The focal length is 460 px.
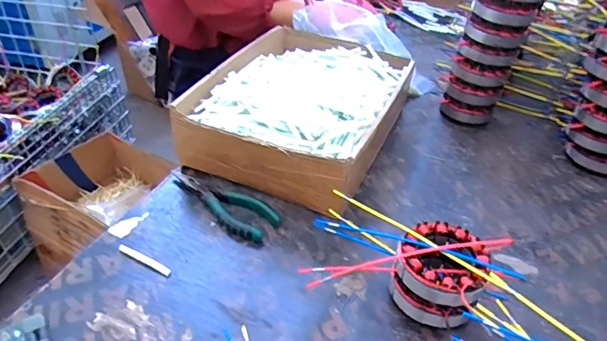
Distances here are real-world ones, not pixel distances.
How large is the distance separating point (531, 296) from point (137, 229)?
1.422 feet

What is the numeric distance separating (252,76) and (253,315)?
34.8 centimetres

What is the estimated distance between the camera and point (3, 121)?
3.397ft

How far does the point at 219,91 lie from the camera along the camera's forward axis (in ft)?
2.031

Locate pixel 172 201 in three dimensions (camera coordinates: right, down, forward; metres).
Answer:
(-0.160, 0.038, 0.567)

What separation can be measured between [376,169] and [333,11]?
0.293 metres

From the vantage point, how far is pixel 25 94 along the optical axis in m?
1.205

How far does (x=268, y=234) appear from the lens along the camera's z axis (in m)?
0.532

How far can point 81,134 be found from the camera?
120.0 cm

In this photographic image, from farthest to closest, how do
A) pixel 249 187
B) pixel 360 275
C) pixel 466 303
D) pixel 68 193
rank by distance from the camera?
pixel 68 193 → pixel 249 187 → pixel 360 275 → pixel 466 303

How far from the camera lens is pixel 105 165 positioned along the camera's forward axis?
1130 millimetres

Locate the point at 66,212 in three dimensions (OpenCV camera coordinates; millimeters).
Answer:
(-493, 87, 966)

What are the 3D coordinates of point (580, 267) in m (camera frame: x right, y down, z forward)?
(0.314, 0.110, 0.526)

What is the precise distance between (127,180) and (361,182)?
73.3cm

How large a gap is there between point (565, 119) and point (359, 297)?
0.443m

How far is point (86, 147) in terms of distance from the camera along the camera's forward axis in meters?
1.067

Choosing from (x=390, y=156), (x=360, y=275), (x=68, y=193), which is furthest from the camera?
(x=68, y=193)

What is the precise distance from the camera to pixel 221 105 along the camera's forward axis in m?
0.604

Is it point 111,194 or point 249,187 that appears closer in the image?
point 249,187

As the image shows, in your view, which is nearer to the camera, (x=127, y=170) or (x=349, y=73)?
(x=349, y=73)

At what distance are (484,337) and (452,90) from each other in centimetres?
41.5

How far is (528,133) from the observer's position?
0.734 meters

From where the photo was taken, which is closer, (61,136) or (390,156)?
(390,156)
